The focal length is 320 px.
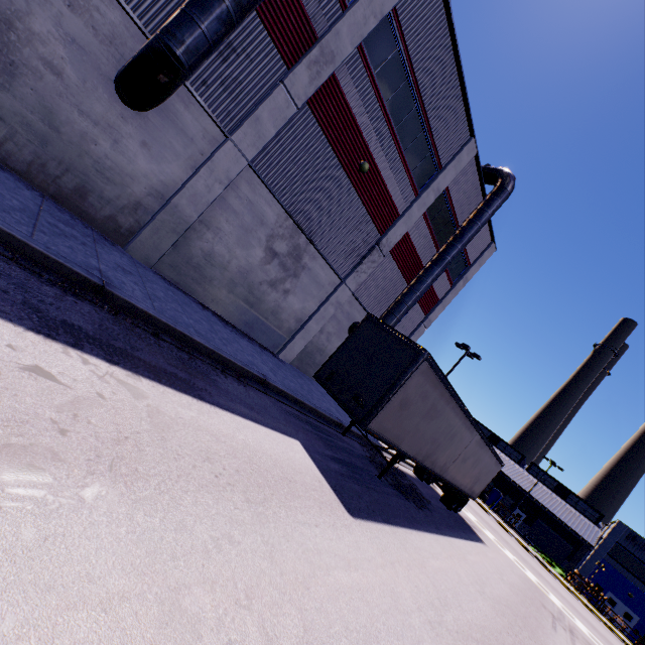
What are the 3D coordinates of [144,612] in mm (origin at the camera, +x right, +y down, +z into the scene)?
(-1283, 2090, 2326)

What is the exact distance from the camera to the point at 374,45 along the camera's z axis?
11883 mm

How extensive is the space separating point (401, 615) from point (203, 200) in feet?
37.9

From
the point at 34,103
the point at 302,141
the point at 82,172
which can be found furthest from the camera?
the point at 302,141

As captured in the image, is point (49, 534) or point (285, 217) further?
point (285, 217)

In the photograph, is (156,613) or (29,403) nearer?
(156,613)

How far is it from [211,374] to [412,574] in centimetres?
595

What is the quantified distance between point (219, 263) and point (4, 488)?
1062 cm

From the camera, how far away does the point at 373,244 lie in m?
16.2

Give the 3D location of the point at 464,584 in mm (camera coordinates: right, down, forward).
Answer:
(3735, 6899, 8508)

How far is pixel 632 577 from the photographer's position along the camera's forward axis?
125 ft

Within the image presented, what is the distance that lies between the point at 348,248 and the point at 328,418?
7897 mm

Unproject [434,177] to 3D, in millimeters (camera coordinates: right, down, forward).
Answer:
(5700, -7336, 16359)

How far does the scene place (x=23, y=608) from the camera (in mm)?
1875

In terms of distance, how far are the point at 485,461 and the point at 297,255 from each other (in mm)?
14250

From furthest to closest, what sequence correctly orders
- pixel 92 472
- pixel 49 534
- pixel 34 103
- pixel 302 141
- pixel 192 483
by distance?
1. pixel 302 141
2. pixel 34 103
3. pixel 192 483
4. pixel 92 472
5. pixel 49 534

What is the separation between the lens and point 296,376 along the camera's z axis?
15.0 metres

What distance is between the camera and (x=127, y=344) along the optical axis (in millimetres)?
5637

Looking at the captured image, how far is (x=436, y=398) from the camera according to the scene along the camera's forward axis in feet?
34.7

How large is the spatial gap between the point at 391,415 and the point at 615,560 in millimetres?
52180

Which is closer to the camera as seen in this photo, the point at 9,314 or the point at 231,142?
the point at 9,314

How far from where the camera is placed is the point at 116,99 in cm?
861

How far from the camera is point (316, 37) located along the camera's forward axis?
34.8 ft
